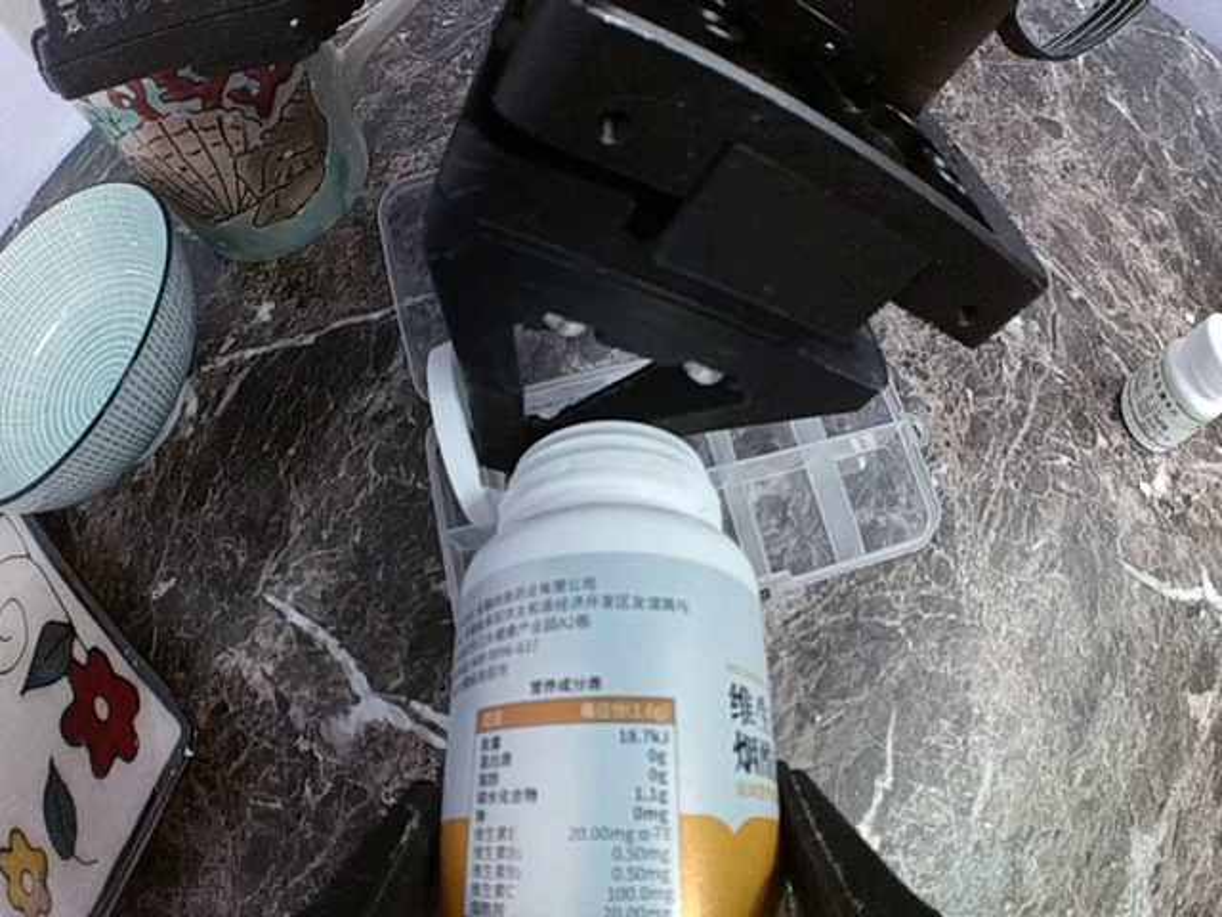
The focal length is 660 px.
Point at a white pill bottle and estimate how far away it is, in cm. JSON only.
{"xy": [613, 759], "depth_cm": 6.9}
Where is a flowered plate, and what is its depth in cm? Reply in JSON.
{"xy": [96, 736], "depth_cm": 14.7}
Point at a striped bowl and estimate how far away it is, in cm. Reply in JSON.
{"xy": [96, 281], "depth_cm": 18.2}
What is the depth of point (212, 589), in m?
0.174
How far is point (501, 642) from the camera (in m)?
0.083
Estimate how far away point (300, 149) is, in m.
0.179
